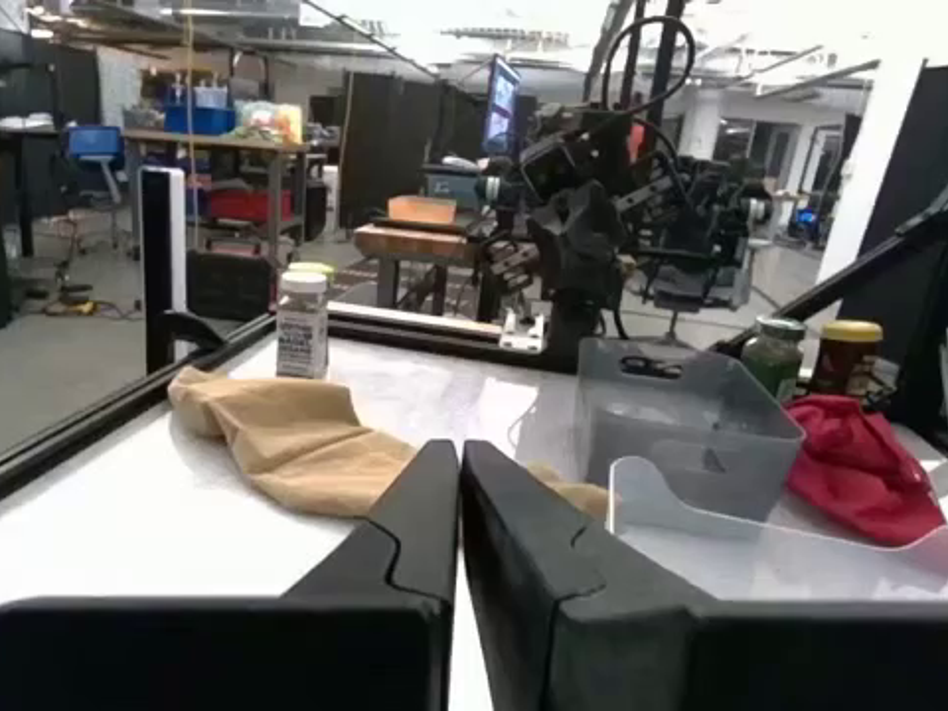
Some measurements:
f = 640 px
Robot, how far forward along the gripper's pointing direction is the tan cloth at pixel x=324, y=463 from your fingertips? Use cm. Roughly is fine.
about 33 centimeters
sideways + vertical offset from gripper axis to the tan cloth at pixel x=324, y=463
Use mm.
72 millimeters to the left and 182 millimeters down
